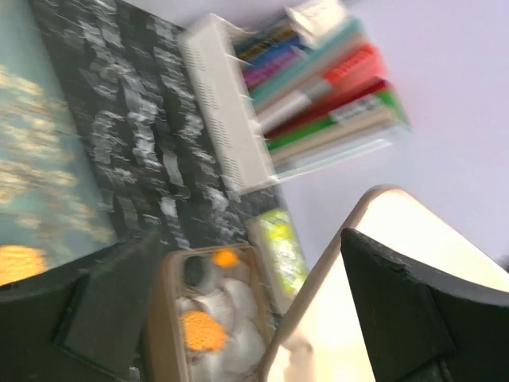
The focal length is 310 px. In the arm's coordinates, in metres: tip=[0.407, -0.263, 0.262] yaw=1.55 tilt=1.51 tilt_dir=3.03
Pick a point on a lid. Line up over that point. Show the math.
Lid: pixel (316, 345)
Where the gripper would land: (17, 303)
Error right in the picture ≈ 0.107 m
Error up in the picture ≈ -0.035 m
Picture right, in the arm's axes = (cos(yaw), sin(yaw)) = (cos(1.55), sin(1.55)) = (0.021, 1.000)
Picture up, in the arm's axes = (-sin(yaw), cos(yaw)) = (-1.000, 0.021)
Move = error right × picture right + error up × picture up = 0.107 × (0.021, 1.000) + (-0.035) × (-1.000, 0.021) = (0.037, 0.106) m
New position = tip + move = (0.407, -0.263) + (0.037, 0.106) = (0.444, -0.157) m
Distance to move = √(0.037² + 0.106²) = 0.112 m
Already lined up (within 0.02 m)? 0.112 ≥ 0.02, so no
